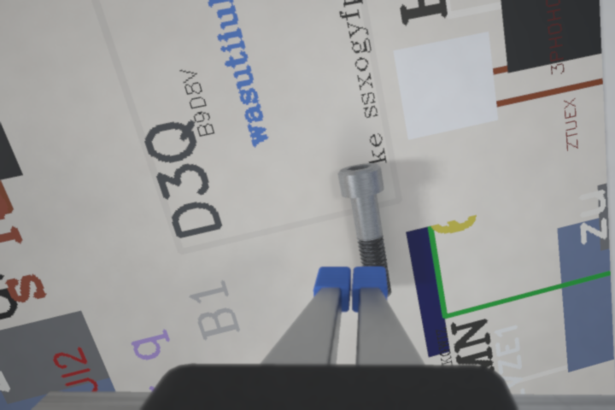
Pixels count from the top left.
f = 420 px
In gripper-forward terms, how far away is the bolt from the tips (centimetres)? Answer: 9.5
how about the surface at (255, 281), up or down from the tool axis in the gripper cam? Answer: down
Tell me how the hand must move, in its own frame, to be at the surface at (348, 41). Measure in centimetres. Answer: left by 0.6, up by 8.6, forward by 11.7
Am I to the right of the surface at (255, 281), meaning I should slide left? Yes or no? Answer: Yes
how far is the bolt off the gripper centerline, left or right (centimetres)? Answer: right by 0.4
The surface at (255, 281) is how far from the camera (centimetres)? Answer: 25.5
